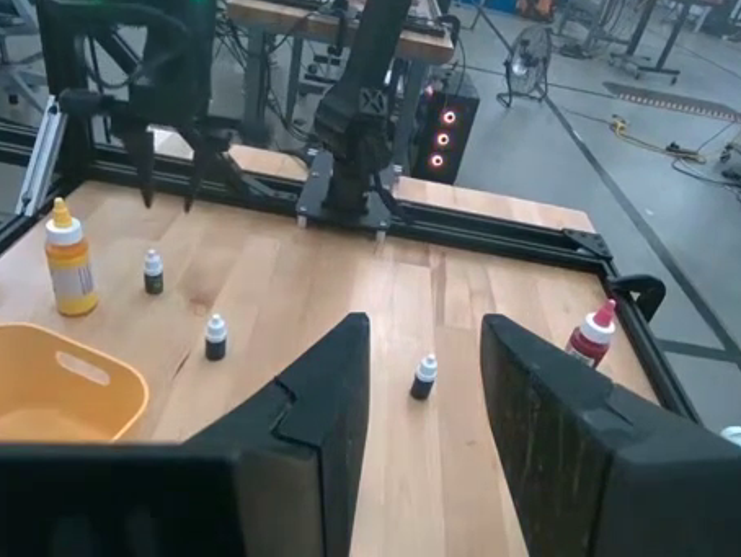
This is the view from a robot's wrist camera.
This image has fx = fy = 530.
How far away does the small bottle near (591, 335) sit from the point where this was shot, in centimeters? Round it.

roughly 49 centimeters

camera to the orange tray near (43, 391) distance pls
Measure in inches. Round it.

roughly 16 inches

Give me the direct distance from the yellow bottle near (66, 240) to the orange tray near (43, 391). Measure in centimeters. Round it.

roughly 13 centimeters

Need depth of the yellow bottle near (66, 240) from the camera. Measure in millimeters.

roughly 461 millimeters

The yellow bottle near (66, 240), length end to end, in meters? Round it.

roughly 0.11 meters

